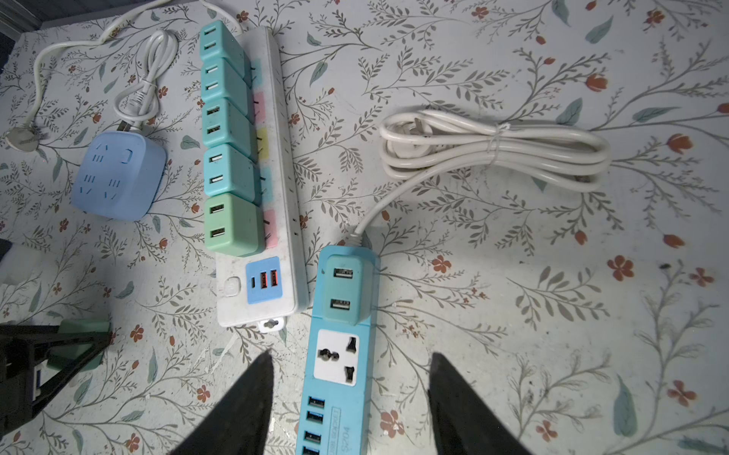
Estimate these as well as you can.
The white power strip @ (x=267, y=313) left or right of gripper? left
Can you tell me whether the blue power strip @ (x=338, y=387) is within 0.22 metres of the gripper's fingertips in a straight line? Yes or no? yes
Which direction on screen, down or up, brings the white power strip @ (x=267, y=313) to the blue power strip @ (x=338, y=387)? down
